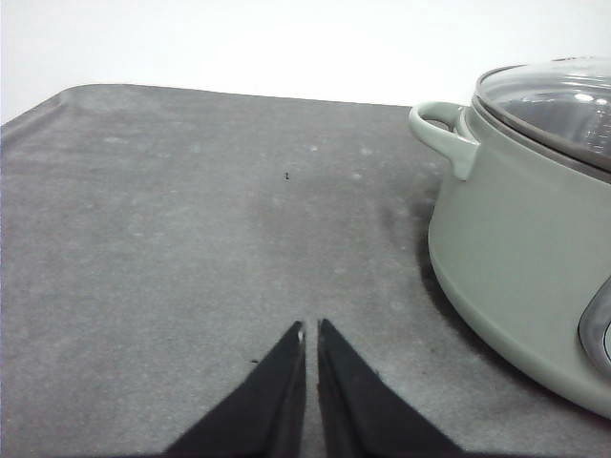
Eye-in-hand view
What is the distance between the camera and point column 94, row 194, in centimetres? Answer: 41.3 centimetres.
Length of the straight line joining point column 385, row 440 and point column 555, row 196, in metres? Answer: 0.170 metres.
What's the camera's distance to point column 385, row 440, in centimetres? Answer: 7.4 centimetres.
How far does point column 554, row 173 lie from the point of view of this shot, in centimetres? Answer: 20.1 centimetres.
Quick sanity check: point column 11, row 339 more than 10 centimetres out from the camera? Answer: Yes.
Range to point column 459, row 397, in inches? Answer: 9.8 inches.
